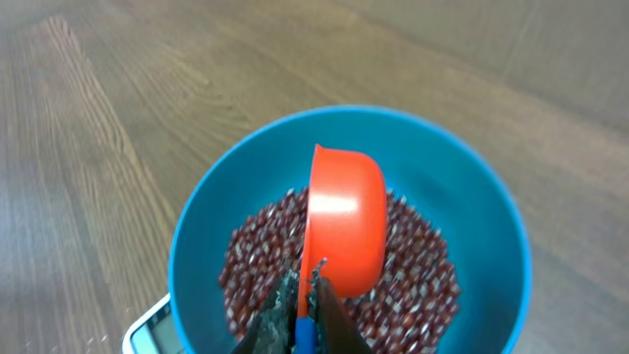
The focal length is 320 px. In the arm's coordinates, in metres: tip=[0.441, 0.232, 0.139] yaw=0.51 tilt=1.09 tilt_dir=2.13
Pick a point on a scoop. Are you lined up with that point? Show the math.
Scoop: pixel (346, 217)
Going straight down, the gripper lands: below the image
Error right in the image ≈ 0.012 m
Error up in the image ≈ 0.027 m
Image right, in the arm's axes = (cos(yaw), sin(yaw)) = (cos(0.51), sin(0.51)) = (0.873, 0.488)
Image up, in the arm's axes = (-sin(yaw), cos(yaw)) = (-0.488, 0.873)
Move = error right × image right + error up × image up = 0.012 × (0.873, 0.488) + 0.027 × (-0.488, 0.873) = (-0.003, 0.029) m
Goal = tip + move = (0.441, 0.232) + (-0.003, 0.029) = (0.438, 0.261) m
Length of the move = √((-0.003)² + 0.029²) = 0.029 m
Lined up (within 0.02 m)? 0.029 ≥ 0.02, so no
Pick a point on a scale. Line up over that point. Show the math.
Scale: pixel (151, 338)
Going straight down, the gripper lands: below the image
Error right in the image ≈ -0.122 m
Error up in the image ≈ 0.013 m
Image right, in the arm's axes = (cos(yaw), sin(yaw)) = (cos(0.51), sin(0.51)) = (0.873, 0.488)
Image up, in the arm's axes = (-sin(yaw), cos(yaw)) = (-0.488, 0.873)
Move = error right × image right + error up × image up = -0.122 × (0.873, 0.488) + 0.013 × (-0.488, 0.873) = (-0.113, -0.048) m
Goal = tip + move = (0.441, 0.232) + (-0.113, -0.048) = (0.328, 0.184) m
Length of the move = √((-0.113)² + (-0.048)²) = 0.123 m
Lined up already (within 0.02 m)? 0.123 ≥ 0.02, so no
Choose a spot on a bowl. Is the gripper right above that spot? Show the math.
Bowl: pixel (437, 172)
Going straight down, the gripper lands: below the image
Error right in the image ≈ 0.069 m
Error up in the image ≈ 0.089 m
Image right, in the arm's axes = (cos(yaw), sin(yaw)) = (cos(0.51), sin(0.51)) = (0.873, 0.488)
Image up, in the arm's axes = (-sin(yaw), cos(yaw)) = (-0.488, 0.873)
Move = error right × image right + error up × image up = 0.069 × (0.873, 0.488) + 0.089 × (-0.488, 0.873) = (0.017, 0.111) m
Goal = tip + move = (0.441, 0.232) + (0.017, 0.111) = (0.458, 0.343) m
Length of the move = √(0.017² + 0.111²) = 0.112 m
Lined up (within 0.02 m)? 0.112 ≥ 0.02, so no
